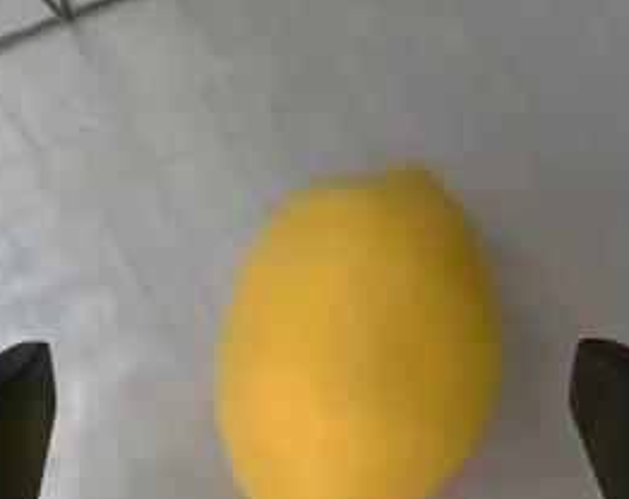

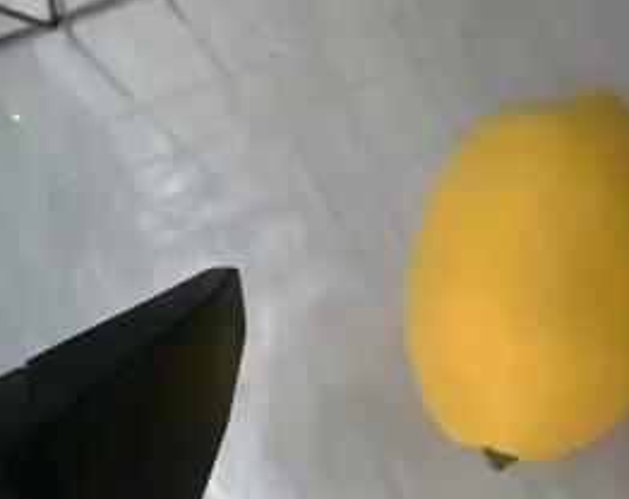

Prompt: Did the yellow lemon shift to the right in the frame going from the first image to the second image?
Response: yes

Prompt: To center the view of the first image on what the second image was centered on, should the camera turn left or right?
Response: left

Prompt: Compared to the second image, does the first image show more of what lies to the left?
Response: no

